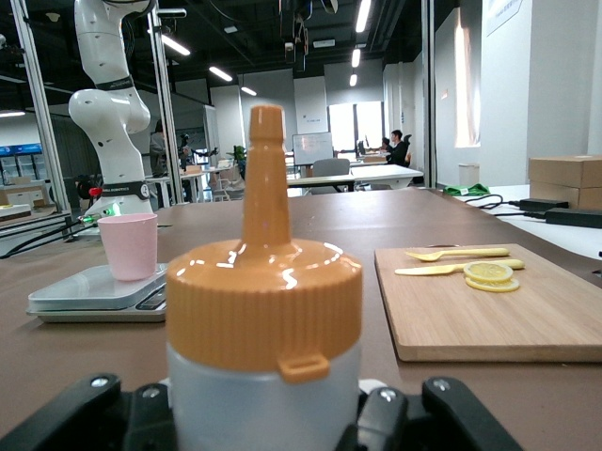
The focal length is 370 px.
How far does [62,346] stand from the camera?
0.402 m

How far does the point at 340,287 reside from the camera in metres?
0.082

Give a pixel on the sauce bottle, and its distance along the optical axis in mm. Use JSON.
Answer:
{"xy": [264, 319], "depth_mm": 75}

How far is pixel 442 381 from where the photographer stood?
105 mm

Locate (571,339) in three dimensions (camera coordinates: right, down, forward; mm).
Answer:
(230, 97, 309)

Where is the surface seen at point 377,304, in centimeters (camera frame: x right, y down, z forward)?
(9.1, 9.6, 44.8)

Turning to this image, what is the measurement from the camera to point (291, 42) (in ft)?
2.723

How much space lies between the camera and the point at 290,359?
3.00 inches

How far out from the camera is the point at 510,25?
8.943ft

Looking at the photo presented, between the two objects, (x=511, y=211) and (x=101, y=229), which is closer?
(x=101, y=229)

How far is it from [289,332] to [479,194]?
1.413m

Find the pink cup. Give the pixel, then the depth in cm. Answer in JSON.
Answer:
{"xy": [129, 245], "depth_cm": 47.6}

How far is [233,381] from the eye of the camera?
77 millimetres

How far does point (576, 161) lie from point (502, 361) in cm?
81.3

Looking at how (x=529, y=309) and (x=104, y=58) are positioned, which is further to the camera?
(x=104, y=58)

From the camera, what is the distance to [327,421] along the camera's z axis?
85mm

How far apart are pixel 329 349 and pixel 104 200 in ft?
3.601

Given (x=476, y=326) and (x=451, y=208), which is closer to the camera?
(x=476, y=326)

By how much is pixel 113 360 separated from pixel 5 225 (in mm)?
1622
